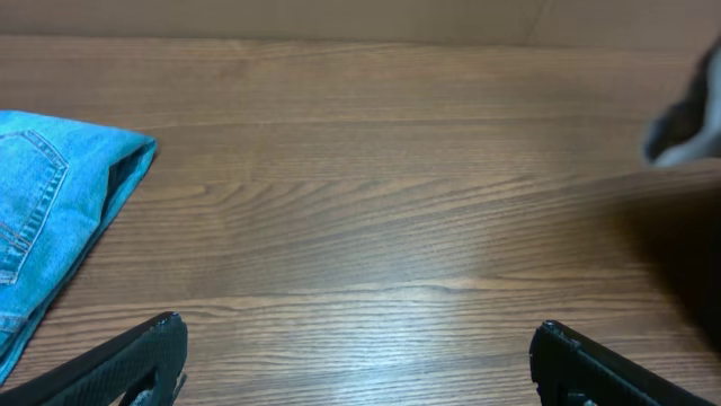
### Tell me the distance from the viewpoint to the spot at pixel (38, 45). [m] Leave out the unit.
0.467

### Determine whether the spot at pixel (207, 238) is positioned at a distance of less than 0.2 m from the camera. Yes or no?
no

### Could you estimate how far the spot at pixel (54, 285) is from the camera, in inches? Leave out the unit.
11.4

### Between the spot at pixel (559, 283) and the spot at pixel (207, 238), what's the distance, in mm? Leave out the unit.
349

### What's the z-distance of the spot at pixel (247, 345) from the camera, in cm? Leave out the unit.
30.3

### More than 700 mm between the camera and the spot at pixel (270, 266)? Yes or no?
no

